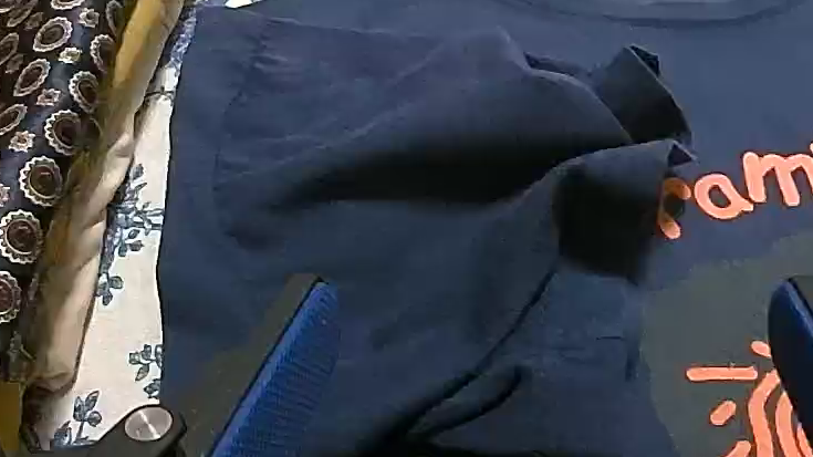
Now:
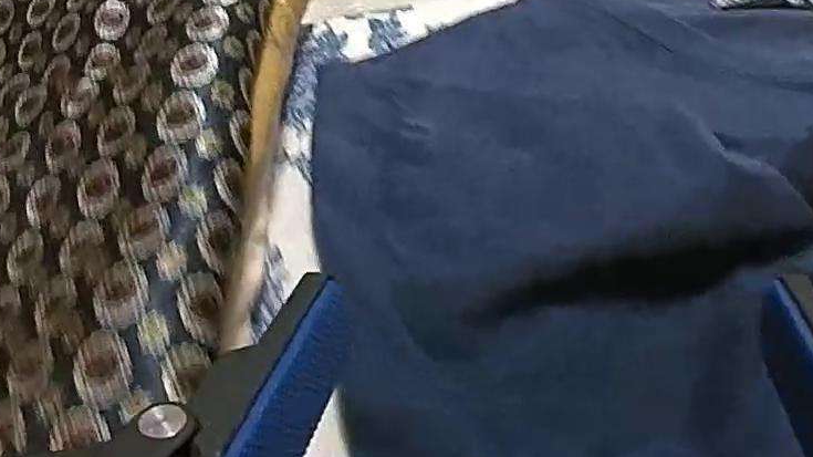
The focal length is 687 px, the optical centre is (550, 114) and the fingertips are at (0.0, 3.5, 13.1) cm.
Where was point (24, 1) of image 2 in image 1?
out of view
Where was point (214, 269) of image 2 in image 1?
[56, 153]
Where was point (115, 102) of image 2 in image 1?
[7, 29]
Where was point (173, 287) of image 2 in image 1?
[19, 165]
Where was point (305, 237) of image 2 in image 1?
[165, 155]
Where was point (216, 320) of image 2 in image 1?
[54, 194]
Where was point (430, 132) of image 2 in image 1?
[283, 64]
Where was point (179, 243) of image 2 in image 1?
[31, 132]
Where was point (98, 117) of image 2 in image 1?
out of view
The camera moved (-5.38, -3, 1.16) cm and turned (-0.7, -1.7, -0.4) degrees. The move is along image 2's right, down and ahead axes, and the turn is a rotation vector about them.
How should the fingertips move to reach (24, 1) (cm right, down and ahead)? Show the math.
Same point in image 1: out of view, so can't triangulate
Depth: about 21.8 cm
Right of the camera: about -21.6 cm
Down from the camera: about -4.7 cm
Offset = (right, down, depth) - fingertips = (-21.6, -4.7, 21.8) - (0.0, 3.5, 13.1) = (-21.6, -8.2, 8.7) cm
Between the fingers? no
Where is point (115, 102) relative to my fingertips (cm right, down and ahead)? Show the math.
Same point in image 1: (7, 29)
Lens distortion: too large to triangulate
Depth: about 18.0 cm
Right of the camera: about -13.4 cm
Down from the camera: about -0.4 cm
Offset = (right, down, depth) - fingertips = (-13.4, -0.4, 18.0) - (0.0, 3.5, 13.1) = (-13.4, -3.9, 4.9) cm
Between the fingers? no
